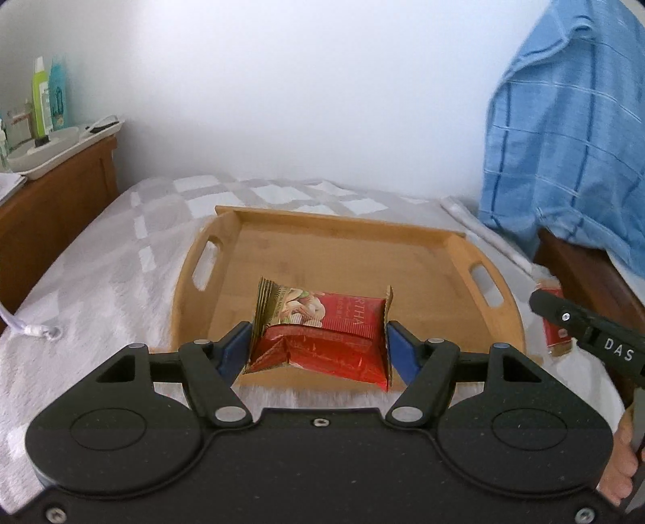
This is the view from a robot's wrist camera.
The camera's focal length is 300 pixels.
the surface at (495, 61) z distance from camera - 46.7 cm
the wooden tray at (346, 225) range from camera - 42.4 cm
depth to the surface at (313, 238) - 40.6 cm
pixel of the bed - (101, 257)
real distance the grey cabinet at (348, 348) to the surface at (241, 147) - Not in frame
